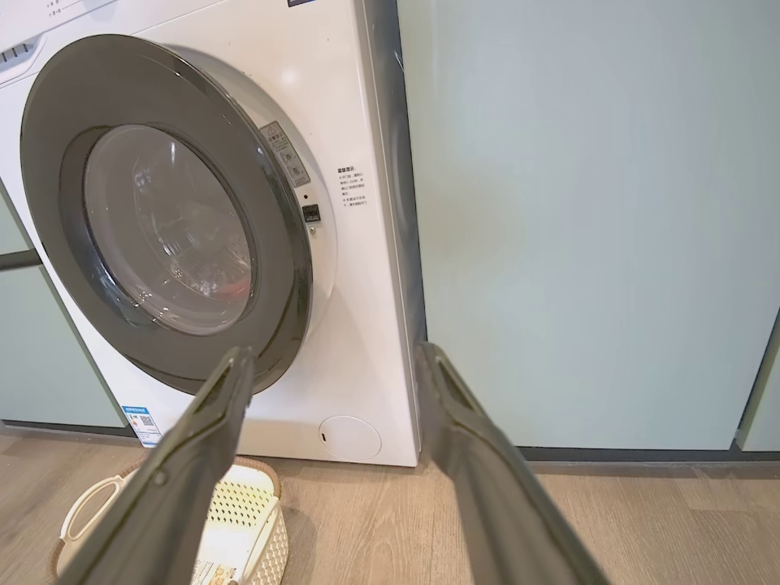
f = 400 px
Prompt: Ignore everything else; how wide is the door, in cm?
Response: Roughly 51.5 centimeters

